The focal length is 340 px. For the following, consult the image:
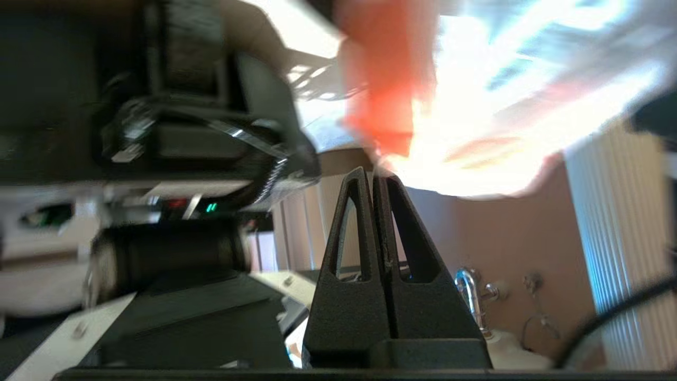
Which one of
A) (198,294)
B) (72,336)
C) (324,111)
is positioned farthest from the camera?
(324,111)

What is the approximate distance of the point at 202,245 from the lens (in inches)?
17.90

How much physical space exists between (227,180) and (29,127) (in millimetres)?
178

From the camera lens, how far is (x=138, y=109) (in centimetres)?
29.3

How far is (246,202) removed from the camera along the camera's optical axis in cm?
43.7

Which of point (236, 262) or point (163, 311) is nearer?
point (163, 311)

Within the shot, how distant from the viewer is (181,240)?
1.449ft

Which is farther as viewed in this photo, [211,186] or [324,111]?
[324,111]

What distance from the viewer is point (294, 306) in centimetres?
45.5

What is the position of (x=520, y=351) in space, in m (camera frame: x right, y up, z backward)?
(0.518, -0.446, -0.982)

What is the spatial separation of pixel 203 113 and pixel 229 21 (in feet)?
0.630

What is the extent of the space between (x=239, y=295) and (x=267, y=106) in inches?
10.17

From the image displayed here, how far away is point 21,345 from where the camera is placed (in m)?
0.299

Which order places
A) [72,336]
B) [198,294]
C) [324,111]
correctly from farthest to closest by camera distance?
[324,111], [198,294], [72,336]

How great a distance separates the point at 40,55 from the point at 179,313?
303 millimetres

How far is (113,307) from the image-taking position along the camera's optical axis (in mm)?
345

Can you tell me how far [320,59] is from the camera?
0.647 metres

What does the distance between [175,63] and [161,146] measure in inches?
4.10

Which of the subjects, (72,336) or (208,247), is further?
(208,247)

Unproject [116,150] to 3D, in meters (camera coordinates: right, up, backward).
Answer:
(-0.210, 0.043, -0.321)

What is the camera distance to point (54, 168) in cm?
30.1

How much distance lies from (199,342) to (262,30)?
1.434 ft

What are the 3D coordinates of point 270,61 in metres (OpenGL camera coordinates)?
(-0.123, 0.239, -0.609)
